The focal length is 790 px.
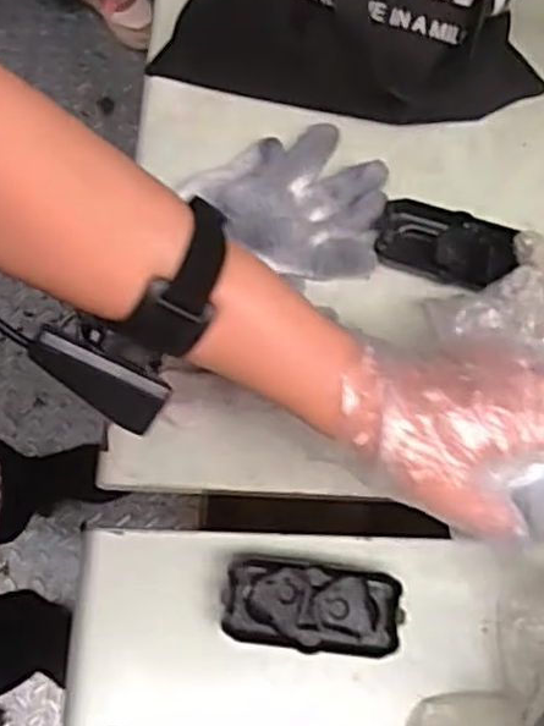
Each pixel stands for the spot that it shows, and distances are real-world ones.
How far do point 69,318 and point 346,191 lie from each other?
3.192 feet

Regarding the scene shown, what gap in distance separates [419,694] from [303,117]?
43.2 cm

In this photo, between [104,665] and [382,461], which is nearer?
[382,461]

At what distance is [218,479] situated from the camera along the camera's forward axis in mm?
559

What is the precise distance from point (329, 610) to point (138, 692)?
133 millimetres

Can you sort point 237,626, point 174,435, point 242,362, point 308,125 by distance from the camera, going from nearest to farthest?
1. point 242,362
2. point 237,626
3. point 174,435
4. point 308,125

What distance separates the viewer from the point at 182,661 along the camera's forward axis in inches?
20.59

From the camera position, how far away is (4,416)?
1.37 m

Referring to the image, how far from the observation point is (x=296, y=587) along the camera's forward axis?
522 millimetres

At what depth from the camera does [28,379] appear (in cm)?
140.4

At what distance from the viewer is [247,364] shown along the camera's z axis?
38.2 centimetres

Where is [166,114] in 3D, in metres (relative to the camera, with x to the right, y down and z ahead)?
(-0.089, -0.210, 0.660)

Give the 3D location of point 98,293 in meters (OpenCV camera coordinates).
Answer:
(-0.076, -0.030, 0.347)

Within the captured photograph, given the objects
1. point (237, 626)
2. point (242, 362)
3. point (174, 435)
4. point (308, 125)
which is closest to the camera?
point (242, 362)

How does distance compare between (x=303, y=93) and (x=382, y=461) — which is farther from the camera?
(x=303, y=93)

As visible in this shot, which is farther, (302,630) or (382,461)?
(302,630)

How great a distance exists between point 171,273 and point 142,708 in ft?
1.02

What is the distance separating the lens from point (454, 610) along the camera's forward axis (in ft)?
1.71

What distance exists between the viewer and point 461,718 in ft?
1.66

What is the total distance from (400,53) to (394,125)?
0.07 m

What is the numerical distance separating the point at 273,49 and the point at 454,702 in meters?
0.47

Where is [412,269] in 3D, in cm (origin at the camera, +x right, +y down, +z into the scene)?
(10.5, -7.0, 58.7)

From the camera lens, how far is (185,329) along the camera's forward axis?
0.36 meters
